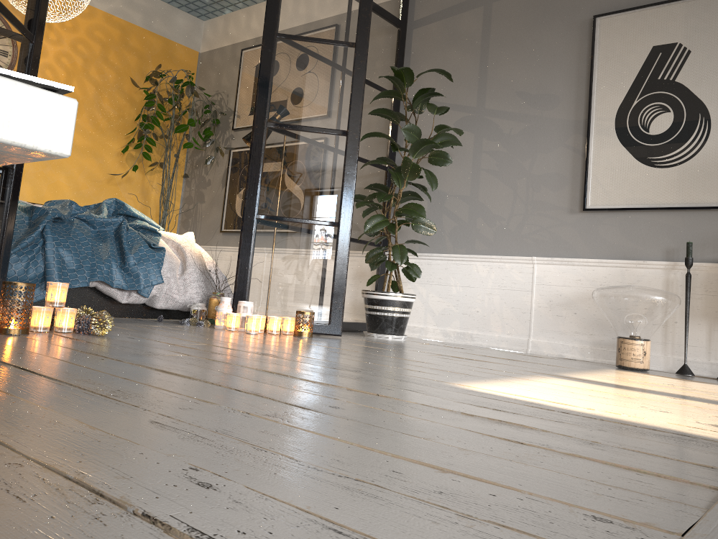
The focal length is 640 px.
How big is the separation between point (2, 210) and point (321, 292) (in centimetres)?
173

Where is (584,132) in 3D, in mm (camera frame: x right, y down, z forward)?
(1398, -850, 3889)

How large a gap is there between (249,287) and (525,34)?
2.48m

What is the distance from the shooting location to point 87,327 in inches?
100

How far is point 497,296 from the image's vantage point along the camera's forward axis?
4.17 meters

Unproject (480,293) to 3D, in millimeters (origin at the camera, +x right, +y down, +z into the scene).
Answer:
(808, 156, 4249)

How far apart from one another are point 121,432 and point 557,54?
3.80 meters

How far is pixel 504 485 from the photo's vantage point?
94 centimetres

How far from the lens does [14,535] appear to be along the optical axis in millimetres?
616

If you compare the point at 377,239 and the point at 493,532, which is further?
the point at 377,239

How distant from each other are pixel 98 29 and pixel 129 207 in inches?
99.3

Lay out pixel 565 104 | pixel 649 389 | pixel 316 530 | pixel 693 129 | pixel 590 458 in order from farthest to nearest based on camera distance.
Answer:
pixel 565 104
pixel 693 129
pixel 649 389
pixel 590 458
pixel 316 530

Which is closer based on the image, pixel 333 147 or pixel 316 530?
pixel 316 530

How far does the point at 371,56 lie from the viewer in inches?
179

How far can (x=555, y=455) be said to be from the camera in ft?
3.89

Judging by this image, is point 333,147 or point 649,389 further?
point 333,147

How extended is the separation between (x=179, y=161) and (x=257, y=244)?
3.12 meters

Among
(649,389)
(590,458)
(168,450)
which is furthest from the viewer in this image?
(649,389)

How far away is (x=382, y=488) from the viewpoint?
87cm

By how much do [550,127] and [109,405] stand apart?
347cm

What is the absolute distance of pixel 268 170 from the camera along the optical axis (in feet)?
12.2

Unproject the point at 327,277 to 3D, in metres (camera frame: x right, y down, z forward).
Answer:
(-0.19, 0.04, 3.74)

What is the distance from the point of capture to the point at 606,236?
3759 mm
